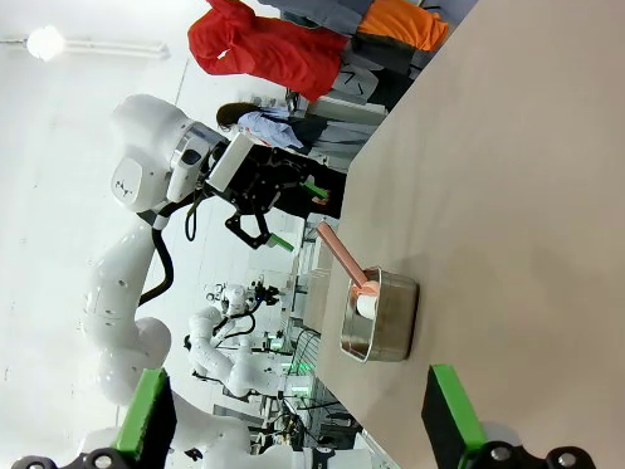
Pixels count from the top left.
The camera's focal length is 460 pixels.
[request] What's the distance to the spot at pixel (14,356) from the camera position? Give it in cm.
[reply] The spot at pixel (14,356) appears at a camera distance of 377 centimeters.
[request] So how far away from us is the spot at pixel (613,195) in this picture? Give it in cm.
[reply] Looking through the camera, the spot at pixel (613,195) is about 26 centimeters away.
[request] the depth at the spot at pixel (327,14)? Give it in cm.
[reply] The spot at pixel (327,14) lies at roughly 195 centimeters from the camera.
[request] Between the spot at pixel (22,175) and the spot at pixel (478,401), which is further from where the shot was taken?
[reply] Of the spot at pixel (478,401) and the spot at pixel (22,175), the one sitting further away is the spot at pixel (22,175).
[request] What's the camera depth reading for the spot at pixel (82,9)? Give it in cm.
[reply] The camera sees the spot at pixel (82,9) at a depth of 369 centimeters.
